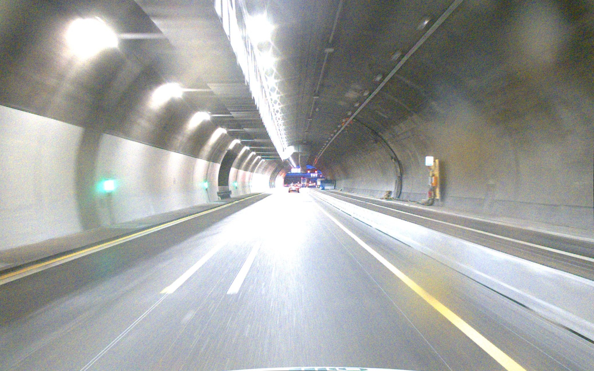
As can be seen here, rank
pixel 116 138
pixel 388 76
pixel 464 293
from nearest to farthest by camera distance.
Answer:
pixel 464 293 → pixel 116 138 → pixel 388 76

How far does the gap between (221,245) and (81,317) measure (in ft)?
22.1

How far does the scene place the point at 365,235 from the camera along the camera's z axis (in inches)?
592

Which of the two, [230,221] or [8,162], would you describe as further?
[230,221]

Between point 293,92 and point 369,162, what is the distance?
28.1 metres

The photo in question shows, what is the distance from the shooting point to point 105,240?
12.8 meters

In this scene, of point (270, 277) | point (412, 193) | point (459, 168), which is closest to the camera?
point (270, 277)

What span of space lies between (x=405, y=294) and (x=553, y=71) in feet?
43.8

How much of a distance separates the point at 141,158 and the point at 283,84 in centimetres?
1396

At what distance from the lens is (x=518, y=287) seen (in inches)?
262

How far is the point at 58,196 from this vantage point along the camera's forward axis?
45.0ft

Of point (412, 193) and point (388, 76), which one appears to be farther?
point (412, 193)

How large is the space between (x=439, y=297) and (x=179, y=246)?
7.20 metres

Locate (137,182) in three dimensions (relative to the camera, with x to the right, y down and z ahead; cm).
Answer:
(-686, 0, 2087)

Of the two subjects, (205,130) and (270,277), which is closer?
(270,277)

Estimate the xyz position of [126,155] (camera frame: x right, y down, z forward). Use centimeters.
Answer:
(-672, -98, 1908)

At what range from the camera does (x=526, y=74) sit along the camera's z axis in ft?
61.1

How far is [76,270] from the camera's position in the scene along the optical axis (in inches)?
344

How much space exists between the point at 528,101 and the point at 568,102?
236 cm

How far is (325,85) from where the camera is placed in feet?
116

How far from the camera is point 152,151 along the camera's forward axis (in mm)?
22379

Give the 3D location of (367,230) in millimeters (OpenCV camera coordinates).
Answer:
(2205, 1536, 16727)

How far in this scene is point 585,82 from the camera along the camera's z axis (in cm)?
1594
